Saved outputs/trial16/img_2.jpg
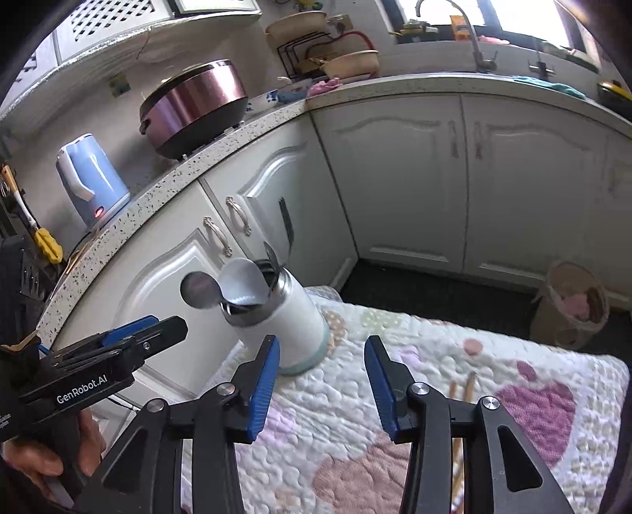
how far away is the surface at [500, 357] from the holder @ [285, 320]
25.0 cm
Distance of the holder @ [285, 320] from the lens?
24.7 cm
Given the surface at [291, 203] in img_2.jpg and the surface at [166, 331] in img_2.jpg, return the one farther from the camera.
The surface at [291, 203] in img_2.jpg
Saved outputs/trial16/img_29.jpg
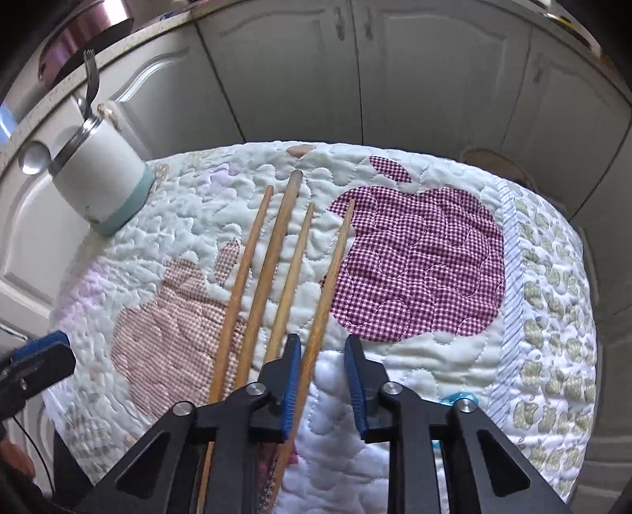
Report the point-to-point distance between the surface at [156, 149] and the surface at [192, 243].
53.8 cm
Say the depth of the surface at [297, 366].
10.1 cm
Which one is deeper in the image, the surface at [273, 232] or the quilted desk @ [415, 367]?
The surface at [273, 232]
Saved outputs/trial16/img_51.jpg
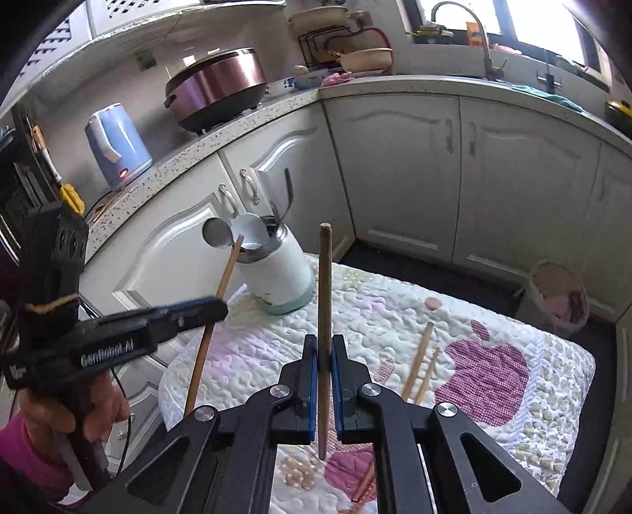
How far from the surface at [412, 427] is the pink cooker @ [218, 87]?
74.5 cm
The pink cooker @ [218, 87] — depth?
45.5 cm
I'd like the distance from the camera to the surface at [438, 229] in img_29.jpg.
14.3 cm
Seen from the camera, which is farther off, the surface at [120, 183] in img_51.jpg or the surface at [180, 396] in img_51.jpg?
The surface at [120, 183] in img_51.jpg
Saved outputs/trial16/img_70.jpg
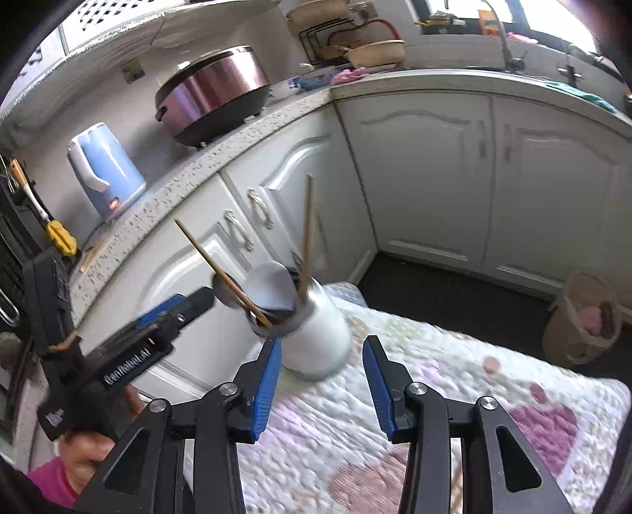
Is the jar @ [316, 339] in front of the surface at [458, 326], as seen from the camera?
Yes
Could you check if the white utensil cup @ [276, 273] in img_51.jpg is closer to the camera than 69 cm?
Yes
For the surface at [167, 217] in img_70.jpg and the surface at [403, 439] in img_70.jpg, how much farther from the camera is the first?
29.4 cm
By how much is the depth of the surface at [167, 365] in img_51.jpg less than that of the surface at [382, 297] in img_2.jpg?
44.3 cm
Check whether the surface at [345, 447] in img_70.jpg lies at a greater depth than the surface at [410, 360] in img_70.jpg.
No
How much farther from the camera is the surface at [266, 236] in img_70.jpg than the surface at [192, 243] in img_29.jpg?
38.2 cm
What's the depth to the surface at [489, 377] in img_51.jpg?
22.7 cm
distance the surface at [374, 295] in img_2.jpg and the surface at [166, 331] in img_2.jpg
89.8 cm
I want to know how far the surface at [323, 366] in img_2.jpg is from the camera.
30.1 cm
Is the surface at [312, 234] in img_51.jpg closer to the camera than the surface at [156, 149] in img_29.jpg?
No
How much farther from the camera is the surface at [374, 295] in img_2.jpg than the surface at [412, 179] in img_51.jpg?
23.8 cm
